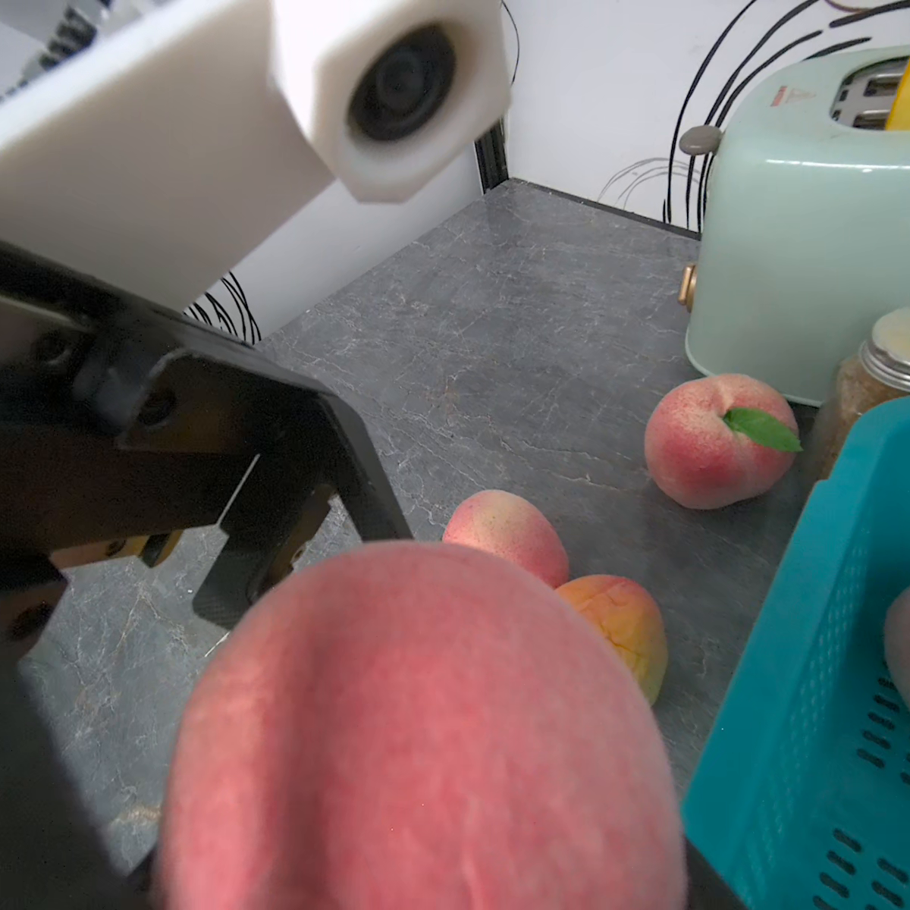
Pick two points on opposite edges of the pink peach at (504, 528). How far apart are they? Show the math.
Actual size: about 6.7 cm
Opposite edges: (457, 508), (566, 554)
Apparent size = sqrt((566 - 457)^2 + (554 - 508)^2) = 118 px
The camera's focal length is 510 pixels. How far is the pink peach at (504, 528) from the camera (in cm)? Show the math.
Distance = focal length * actual size / apparent size = 510 * 6.7 / 118 = 29.0 cm
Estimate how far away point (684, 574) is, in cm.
30.6
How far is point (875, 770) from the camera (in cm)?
22.7
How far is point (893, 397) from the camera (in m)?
0.234
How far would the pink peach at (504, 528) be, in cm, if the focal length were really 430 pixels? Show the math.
Distance = focal length * actual size / apparent size = 430 * 6.7 / 118 = 24.4 cm
